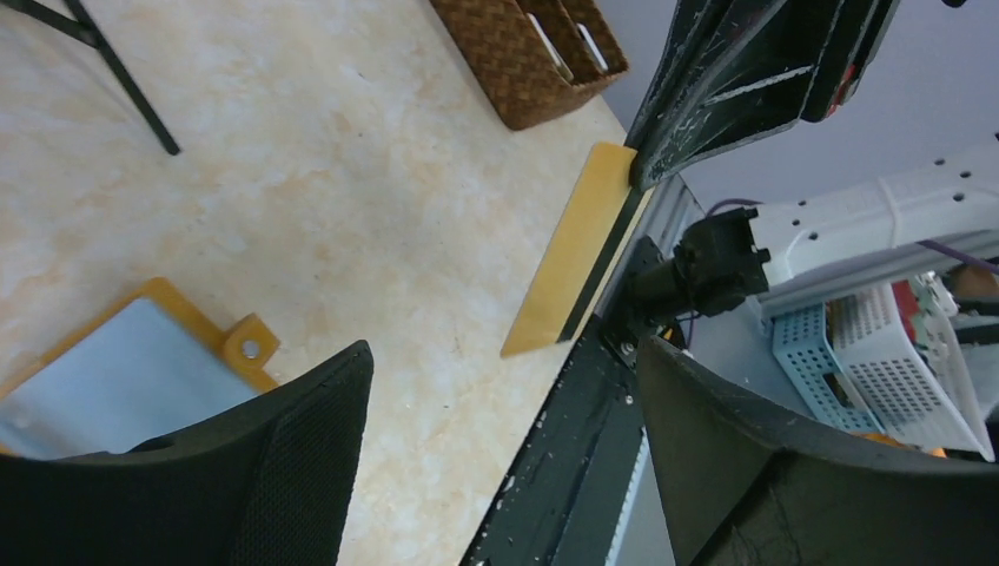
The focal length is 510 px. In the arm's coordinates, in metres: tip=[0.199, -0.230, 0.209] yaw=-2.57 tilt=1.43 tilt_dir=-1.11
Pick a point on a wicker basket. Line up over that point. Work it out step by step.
Wicker basket: at (529, 91)
Where the gripper would land: (281, 452)
Gap right in the image ≈ 0.144 m
Gap up in the image ≈ 0.358 m
Image right, in the arm's axes = (cos(yaw), sin(yaw)) = (cos(-2.57), sin(-2.57)) = (-0.841, -0.541)
Image up, in the arm's axes = (-sin(yaw), cos(yaw)) = (0.541, -0.841)
Move = gap right × image right + gap up × image up = 0.144 × (-0.841, -0.541) + 0.358 × (0.541, -0.841) = (0.073, -0.379) m
New position = tip + move = (0.199, -0.230) + (0.073, -0.379) = (0.272, -0.609) m
Distance to move = √(0.073² + (-0.379)²) = 0.386 m
Lined up before moving (within 0.02 m)? 0.386 ≥ 0.02, so no
